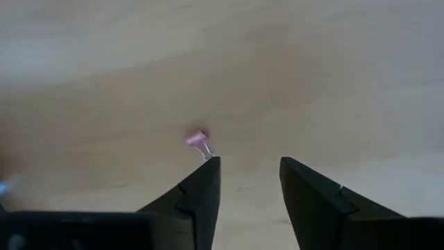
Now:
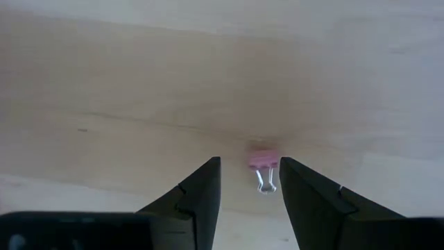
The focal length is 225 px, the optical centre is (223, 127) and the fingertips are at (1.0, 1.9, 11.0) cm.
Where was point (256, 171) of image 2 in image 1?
[195, 147]
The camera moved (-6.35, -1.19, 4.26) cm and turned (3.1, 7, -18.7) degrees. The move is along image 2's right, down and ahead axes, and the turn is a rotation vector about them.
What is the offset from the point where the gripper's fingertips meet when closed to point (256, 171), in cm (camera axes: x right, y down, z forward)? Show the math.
Match in image 1: (195, 147)
Lens distortion: small
With the camera's turn undone = (195, 147) rotated by (-3.1, -7, 18.7) degrees = (160, 145)
Parallax in x = 160 - 256 = -96 px
Pixels from centre = 160 - 223 = -63 px
Depth = (focal length * move right - pixels from centre * move ahead) / parallax = (225 * (-6.35) - (-63) * 4.26) / (-96) = (-1428.75 - (-268.38)) / (-96) = -1160.37 / (-96) = 12.1 cm
Right of the camera = (x - centre x) * depth / focal length = (256 - 223) * 12.1 / 225 = 1.8 cm
Down from the camera = (y - centre y) * depth / focal length = (171 - 127) * 12.1 / 225 = 2.4 cm
Offset = (right, down, depth) - fingertips = (1.8, 2.4, 12.1) - (1.0, 1.9, 11.0) = (0.8, 0.5, 1.1) cm
Between the fingers? maybe
